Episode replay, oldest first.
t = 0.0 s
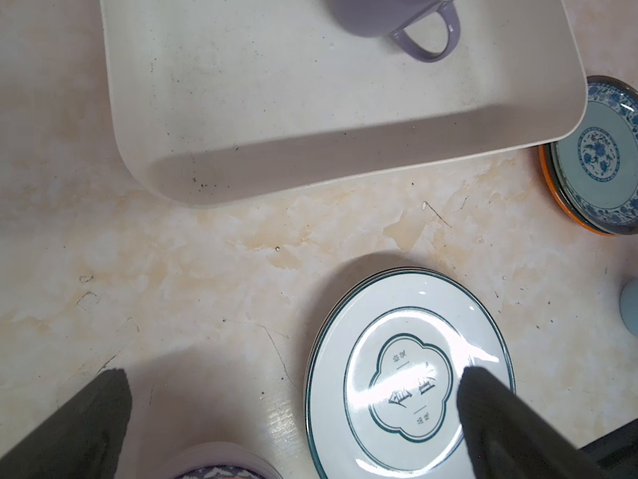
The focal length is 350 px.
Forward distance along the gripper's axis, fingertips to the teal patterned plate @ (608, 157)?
Around 27.6 cm
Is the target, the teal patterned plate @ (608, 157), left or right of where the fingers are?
Right
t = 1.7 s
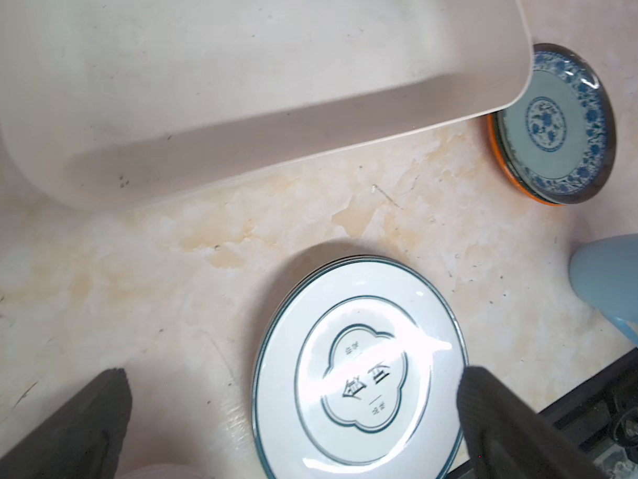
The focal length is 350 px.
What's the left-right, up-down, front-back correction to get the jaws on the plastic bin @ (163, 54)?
Left: 9.2 cm, up: 5.6 cm, forward: 22.8 cm
